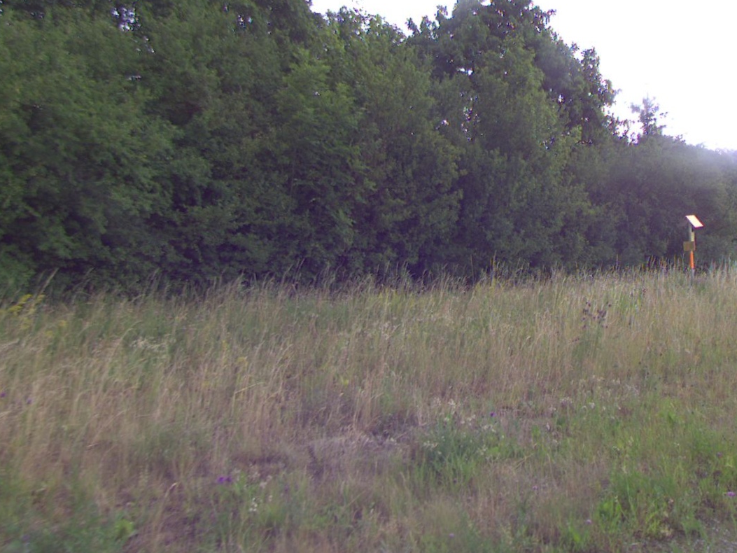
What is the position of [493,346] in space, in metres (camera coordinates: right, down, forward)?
(1.41, 0.75, 7.74)

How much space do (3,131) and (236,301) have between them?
3986mm

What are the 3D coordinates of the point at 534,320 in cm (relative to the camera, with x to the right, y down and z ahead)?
(256, 65, 1054)

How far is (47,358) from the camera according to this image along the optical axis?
7848mm

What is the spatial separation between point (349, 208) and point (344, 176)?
1273 mm

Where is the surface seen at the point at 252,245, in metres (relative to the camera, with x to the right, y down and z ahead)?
(-2.18, -0.58, 13.66)

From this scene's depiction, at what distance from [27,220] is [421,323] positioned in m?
7.37

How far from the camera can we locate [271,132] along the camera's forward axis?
13.6 metres

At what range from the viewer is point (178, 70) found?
42.8 ft

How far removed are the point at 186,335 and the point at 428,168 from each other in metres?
10.5

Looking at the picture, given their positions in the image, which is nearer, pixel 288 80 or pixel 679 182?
pixel 288 80

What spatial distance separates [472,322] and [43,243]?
6399 millimetres

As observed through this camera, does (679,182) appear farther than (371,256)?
Yes

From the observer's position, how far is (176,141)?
43.9 feet

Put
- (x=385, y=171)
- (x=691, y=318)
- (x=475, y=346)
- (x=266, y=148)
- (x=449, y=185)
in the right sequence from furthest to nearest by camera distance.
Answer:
(x=449, y=185), (x=385, y=171), (x=266, y=148), (x=691, y=318), (x=475, y=346)

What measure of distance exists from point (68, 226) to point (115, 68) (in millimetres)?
3144

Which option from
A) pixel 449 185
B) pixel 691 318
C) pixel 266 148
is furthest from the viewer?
pixel 449 185

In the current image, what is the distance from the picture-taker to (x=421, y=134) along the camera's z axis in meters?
15.0

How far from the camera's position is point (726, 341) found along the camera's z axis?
28.9 feet

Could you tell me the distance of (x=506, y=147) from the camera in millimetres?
15941

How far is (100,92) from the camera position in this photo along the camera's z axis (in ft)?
36.0

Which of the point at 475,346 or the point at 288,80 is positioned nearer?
the point at 475,346

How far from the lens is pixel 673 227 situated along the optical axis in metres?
20.2
